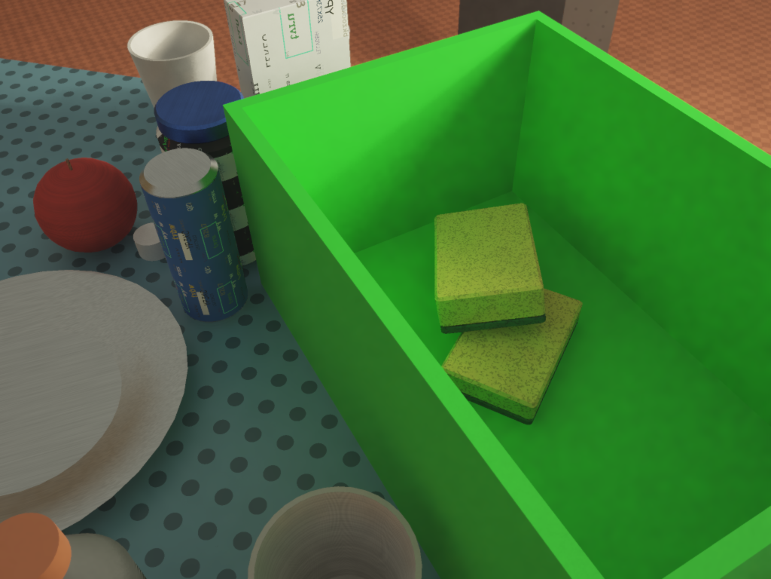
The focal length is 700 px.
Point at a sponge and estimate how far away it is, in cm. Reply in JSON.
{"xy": [486, 270], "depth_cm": 49.8}
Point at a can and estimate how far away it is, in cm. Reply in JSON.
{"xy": [196, 232], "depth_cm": 48.2}
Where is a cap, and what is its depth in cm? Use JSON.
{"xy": [148, 243], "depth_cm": 59.2}
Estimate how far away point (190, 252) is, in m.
0.494
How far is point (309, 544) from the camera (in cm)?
38.2
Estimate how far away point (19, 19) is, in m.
2.766
